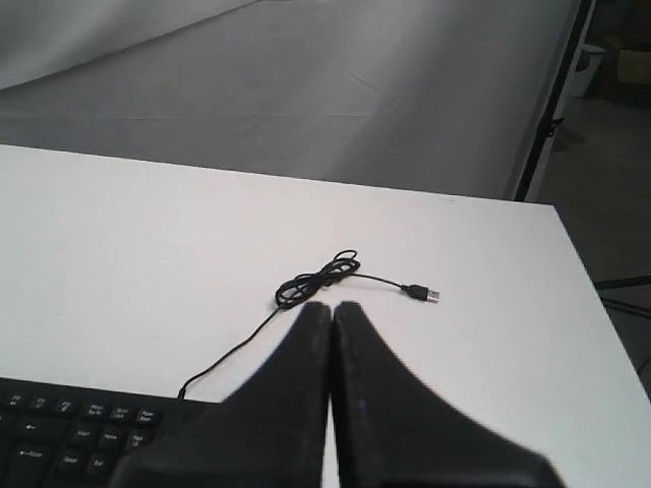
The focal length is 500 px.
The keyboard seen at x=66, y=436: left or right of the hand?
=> Left
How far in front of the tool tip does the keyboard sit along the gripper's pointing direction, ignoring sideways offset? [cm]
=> About 18.9 cm
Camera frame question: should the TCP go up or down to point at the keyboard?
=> Down
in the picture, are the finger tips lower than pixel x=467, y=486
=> No
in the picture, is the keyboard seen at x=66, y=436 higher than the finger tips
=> No
